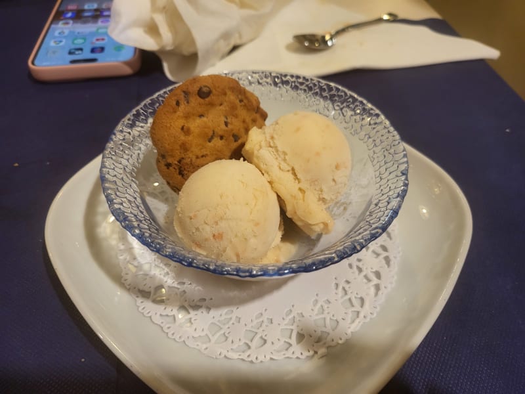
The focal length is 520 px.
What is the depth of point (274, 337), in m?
0.249
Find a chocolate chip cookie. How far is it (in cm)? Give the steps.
Position in the image: (203, 125)
Endpoints: (157, 164), (246, 89)
Span in pixels = √((246 − 157)² + (164 − 89)²) = 116 px
True span ≈ 6.1 cm
Depth = focal length × true span / span in pixels = 520 × 6.1 / 116 = 27.3 cm
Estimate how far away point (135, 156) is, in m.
0.288
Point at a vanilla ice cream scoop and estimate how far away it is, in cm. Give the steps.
Position in the image: (302, 166)
Endpoints: (281, 116), (330, 230)
Span in pixels = √((330 − 281)² + (230 − 116)²) = 124 px
True span ≈ 6.4 cm
Depth = focal length × true span / span in pixels = 520 × 6.4 / 124 = 26.8 cm
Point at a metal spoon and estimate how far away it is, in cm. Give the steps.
Position in the image: (331, 36)
Endpoints: (296, 41), (396, 15)
Span in pixels = √((396 − 296)² + (41 − 15)²) = 103 px
True span ≈ 9.0 cm
Depth = focal length × true span / span in pixels = 520 × 9.0 / 103 = 45.4 cm
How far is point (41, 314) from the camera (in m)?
0.266
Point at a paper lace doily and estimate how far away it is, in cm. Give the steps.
Position in the image: (261, 303)
Endpoints: (137, 303), (383, 299)
Span in pixels = √((383 − 137)² + (303 − 299)²) = 246 px
True span ≈ 12.4 cm
Depth = focal length × true span / span in pixels = 520 × 12.4 / 246 = 26.2 cm
